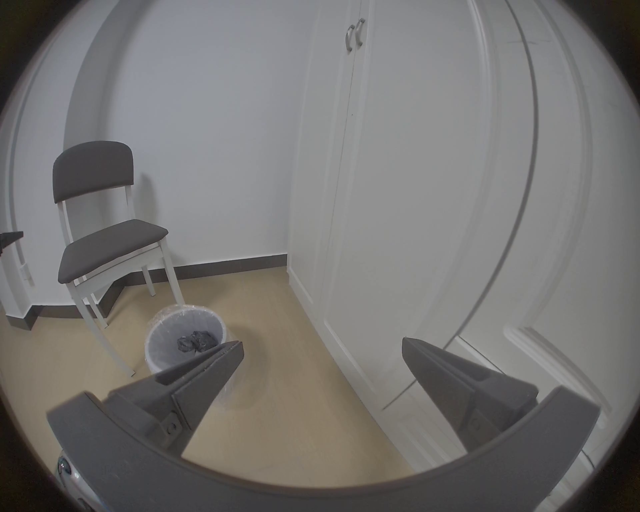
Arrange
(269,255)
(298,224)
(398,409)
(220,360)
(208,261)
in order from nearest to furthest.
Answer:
(220,360), (398,409), (298,224), (208,261), (269,255)

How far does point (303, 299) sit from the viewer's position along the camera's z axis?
79.6cm

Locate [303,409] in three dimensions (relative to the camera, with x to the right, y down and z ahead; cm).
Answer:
(-5.2, 47.8, 43.3)

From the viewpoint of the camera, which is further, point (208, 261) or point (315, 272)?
point (208, 261)

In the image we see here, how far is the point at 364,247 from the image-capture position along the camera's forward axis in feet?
1.264

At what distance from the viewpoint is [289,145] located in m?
0.840

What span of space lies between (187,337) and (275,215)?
30.64 inches

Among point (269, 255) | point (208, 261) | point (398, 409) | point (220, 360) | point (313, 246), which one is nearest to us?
point (220, 360)

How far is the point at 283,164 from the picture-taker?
2.882 feet

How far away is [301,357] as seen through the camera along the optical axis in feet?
1.999

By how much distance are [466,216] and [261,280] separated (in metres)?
1.016

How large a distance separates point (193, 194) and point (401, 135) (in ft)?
3.083

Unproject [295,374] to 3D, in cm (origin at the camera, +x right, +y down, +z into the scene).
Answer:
(-8.8, 41.9, 54.4)

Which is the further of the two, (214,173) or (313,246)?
(214,173)

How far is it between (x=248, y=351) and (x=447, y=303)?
26.23 inches

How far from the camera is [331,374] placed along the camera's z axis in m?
0.558

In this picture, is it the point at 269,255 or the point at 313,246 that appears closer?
the point at 313,246

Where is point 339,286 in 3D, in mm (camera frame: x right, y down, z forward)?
(55, 85, 496)

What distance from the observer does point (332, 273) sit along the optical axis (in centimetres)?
52.0

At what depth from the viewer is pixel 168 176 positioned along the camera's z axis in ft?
2.088

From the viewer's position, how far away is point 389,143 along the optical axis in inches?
10.92

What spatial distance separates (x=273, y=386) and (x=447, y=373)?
623 mm

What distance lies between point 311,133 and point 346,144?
238 millimetres
